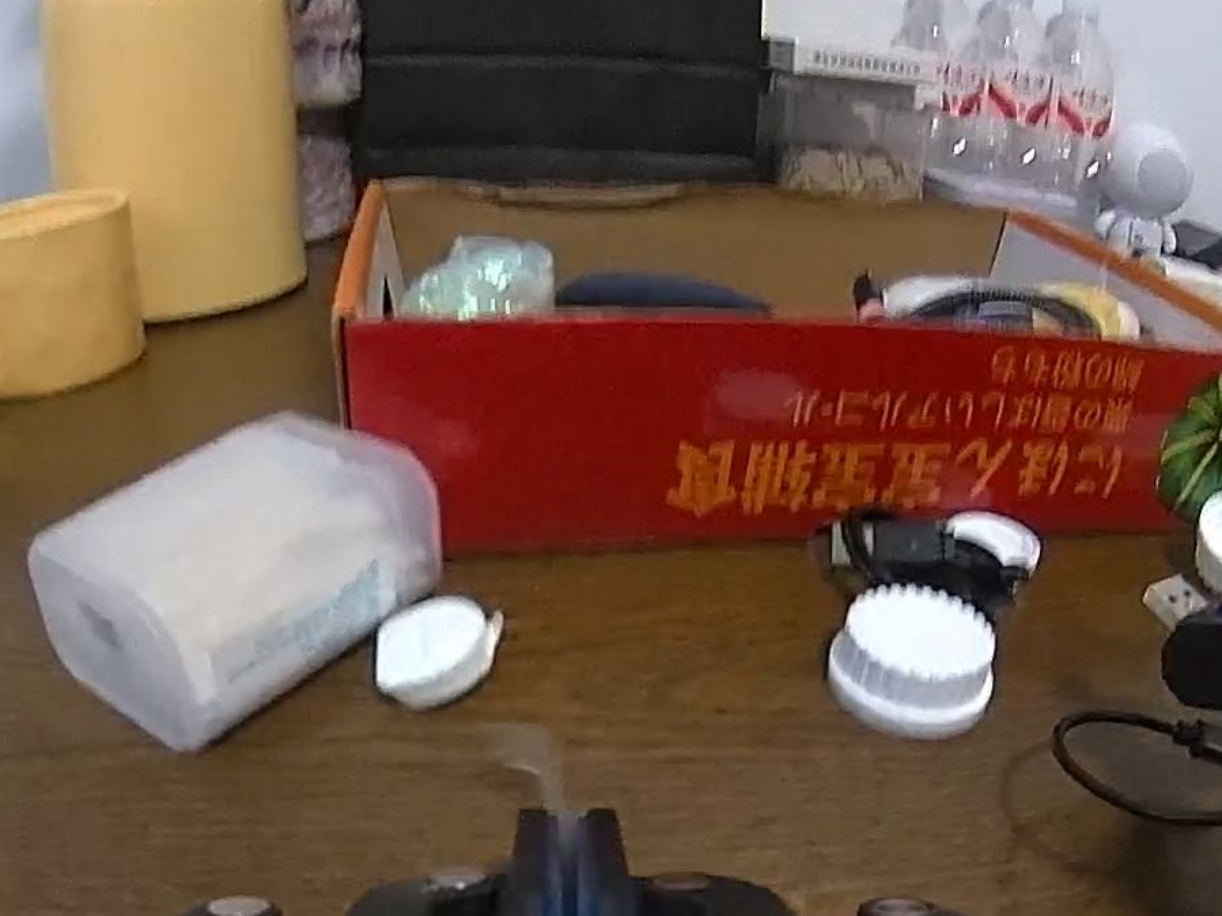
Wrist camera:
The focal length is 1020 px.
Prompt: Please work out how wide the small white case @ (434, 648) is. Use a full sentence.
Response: The estimated width of the small white case @ (434, 648) is 2.8 centimetres.

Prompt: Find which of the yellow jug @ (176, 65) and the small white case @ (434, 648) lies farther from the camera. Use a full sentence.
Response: Given the yellow jug @ (176, 65) and the small white case @ (434, 648), the farther one from the lens is the yellow jug.

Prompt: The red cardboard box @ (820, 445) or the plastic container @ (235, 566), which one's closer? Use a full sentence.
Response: Between the plastic container @ (235, 566) and the red cardboard box @ (820, 445), the one closer to the camera is the plastic container.

